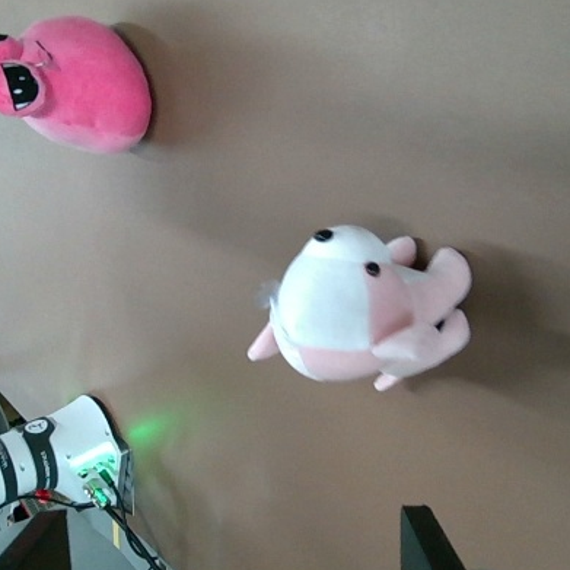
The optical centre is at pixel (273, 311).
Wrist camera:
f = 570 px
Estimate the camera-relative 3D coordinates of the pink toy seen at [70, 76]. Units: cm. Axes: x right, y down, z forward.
[-22.8, -26.4, 63.0]
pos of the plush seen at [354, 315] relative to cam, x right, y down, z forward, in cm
[5.6, 0.3, 38.7]
